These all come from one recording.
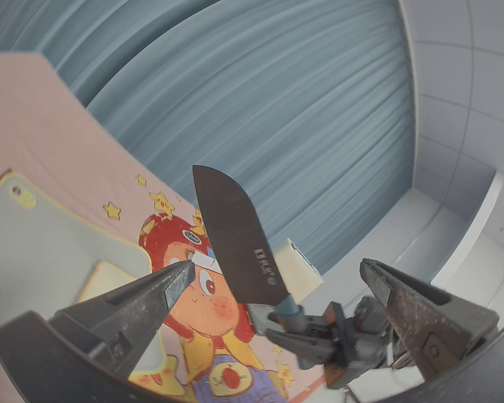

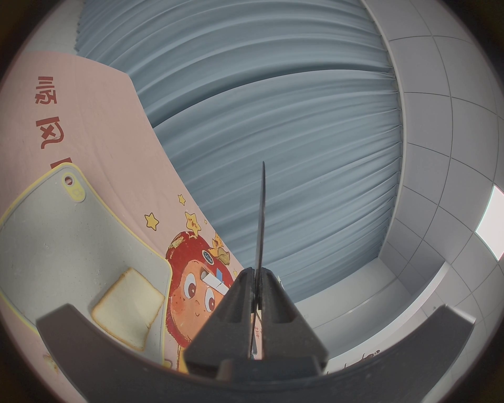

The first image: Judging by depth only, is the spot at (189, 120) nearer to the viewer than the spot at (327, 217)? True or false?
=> true
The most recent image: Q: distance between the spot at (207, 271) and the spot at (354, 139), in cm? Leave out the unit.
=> 135.1
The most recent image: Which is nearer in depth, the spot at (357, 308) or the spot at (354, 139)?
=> spot at (354, 139)
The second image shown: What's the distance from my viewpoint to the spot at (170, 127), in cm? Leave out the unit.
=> 69.1
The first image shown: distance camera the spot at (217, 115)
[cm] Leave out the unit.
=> 88.1
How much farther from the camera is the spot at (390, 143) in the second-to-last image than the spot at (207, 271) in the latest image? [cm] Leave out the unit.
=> 113.8
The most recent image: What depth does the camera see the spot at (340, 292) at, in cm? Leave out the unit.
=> 199.3
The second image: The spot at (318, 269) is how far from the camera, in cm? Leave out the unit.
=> 170.7
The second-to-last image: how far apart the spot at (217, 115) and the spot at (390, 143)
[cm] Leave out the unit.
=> 179.9
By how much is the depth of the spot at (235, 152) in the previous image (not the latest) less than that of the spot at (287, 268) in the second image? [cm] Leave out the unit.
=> 50.2
